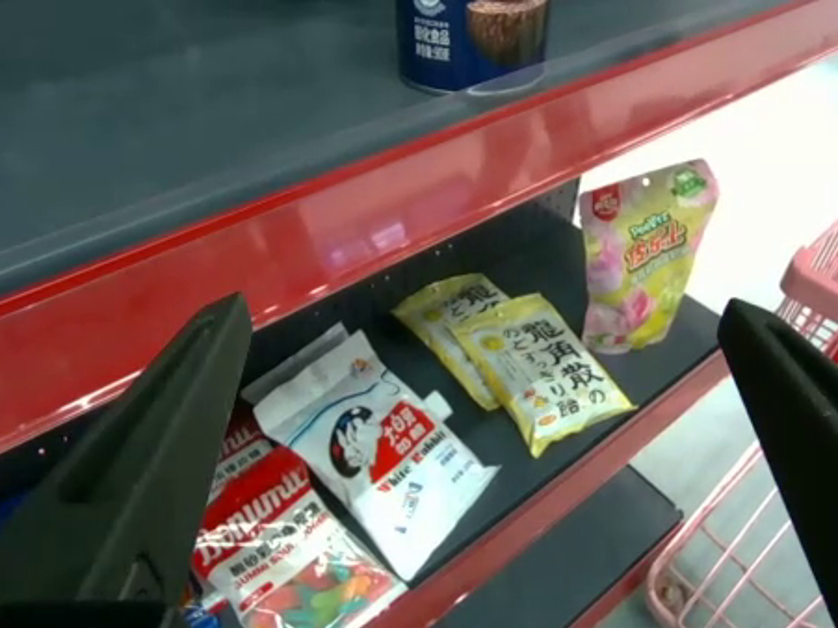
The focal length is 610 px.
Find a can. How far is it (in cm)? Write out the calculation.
Position in the image: (471, 39)
Edges: (398, 46), (545, 46)
Span in pixels = 545 - 398 = 147 px
Real span ≈ 5.9 cm
Depth = focal length · real span / span in pixels = 610 · 5.9 / 147 = 24.5 cm
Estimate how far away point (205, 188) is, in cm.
19.4
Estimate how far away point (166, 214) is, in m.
0.186
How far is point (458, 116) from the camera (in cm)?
23.7
